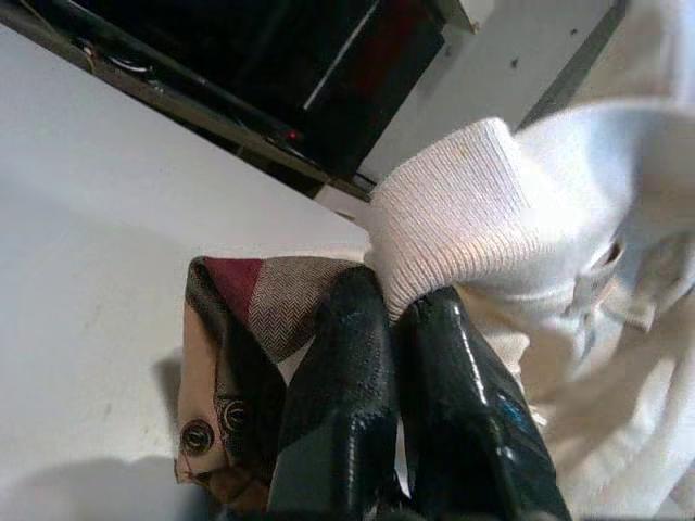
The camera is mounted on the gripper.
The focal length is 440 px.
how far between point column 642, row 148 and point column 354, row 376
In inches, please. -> 3.7 in
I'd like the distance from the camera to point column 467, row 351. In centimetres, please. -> 6.6 cm
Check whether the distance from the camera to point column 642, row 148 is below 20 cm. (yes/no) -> yes
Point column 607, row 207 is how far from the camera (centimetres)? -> 10.3 cm
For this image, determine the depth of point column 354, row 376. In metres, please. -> 0.062 m
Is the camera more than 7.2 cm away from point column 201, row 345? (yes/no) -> yes
